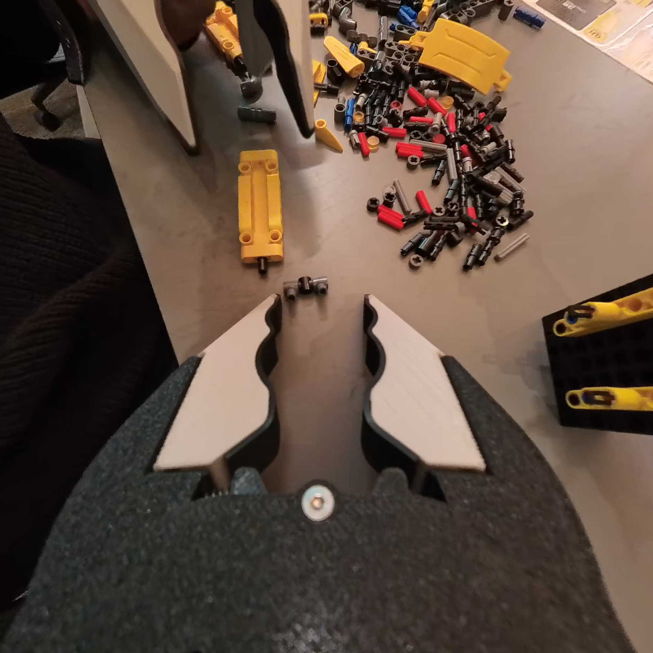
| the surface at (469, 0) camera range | 0.210 m |
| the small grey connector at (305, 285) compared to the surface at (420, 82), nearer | the small grey connector at (305, 285) |
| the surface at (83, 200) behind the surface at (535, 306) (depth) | 0.063 m |
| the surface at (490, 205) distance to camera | 0.166 m |
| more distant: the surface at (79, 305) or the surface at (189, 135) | the surface at (79, 305) |
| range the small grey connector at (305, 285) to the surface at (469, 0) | 0.258 m |
